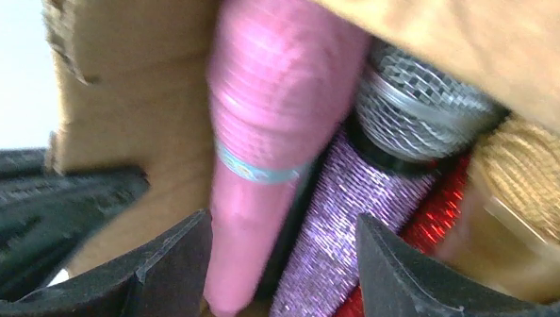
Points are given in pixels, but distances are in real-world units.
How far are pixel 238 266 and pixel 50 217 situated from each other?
0.092 m

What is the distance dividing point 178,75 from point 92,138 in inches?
1.26

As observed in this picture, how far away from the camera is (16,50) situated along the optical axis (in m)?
0.409

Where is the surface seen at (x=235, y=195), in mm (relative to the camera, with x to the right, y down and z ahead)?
(-16, 14, 152)

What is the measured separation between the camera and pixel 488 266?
0.110 meters

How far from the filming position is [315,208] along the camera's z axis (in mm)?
171

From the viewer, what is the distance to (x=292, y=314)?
0.226m

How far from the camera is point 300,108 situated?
11.1cm

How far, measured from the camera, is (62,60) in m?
0.103

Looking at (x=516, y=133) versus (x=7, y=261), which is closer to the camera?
(x=516, y=133)

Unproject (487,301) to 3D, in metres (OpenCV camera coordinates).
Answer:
(0.035, 0.024, 0.066)

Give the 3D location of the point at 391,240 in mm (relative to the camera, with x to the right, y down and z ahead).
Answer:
(30, 22, 108)

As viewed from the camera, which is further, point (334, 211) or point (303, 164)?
point (334, 211)

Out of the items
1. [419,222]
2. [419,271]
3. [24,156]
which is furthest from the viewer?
[419,222]

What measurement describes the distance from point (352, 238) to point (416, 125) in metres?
0.065

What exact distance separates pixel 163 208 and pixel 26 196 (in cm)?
5.9

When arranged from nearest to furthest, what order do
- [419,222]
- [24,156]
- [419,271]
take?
[419,271]
[24,156]
[419,222]

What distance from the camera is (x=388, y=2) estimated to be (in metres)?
0.062

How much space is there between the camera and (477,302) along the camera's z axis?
0.066m

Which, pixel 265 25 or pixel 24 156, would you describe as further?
pixel 24 156

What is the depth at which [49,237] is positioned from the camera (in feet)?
0.431

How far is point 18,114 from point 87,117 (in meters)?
0.407

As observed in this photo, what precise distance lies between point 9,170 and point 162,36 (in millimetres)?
59
